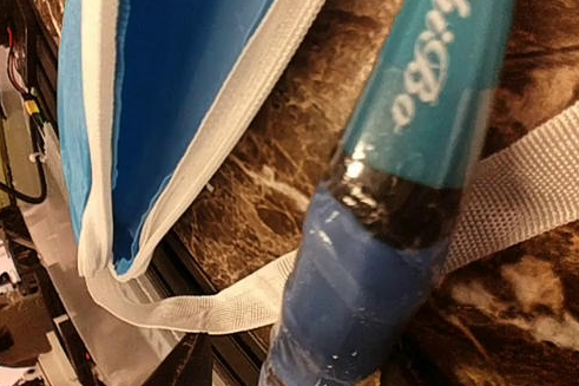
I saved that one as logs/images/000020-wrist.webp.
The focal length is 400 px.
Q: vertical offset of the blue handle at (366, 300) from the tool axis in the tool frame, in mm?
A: Around 41 mm up, I think.
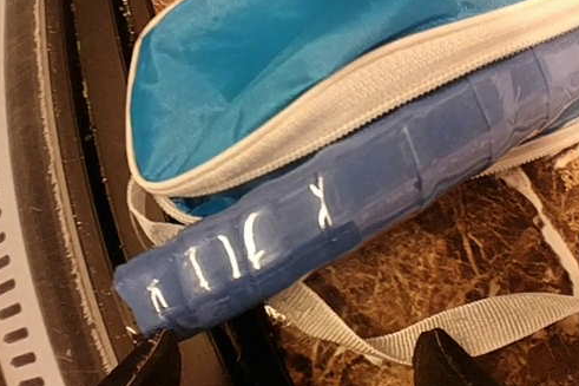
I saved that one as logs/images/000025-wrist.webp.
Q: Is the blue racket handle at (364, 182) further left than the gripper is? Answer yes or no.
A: No
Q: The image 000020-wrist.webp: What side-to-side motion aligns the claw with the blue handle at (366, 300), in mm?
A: Just about 10 mm to the right.
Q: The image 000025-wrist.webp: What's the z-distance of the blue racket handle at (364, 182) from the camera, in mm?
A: About 92 mm from the camera.
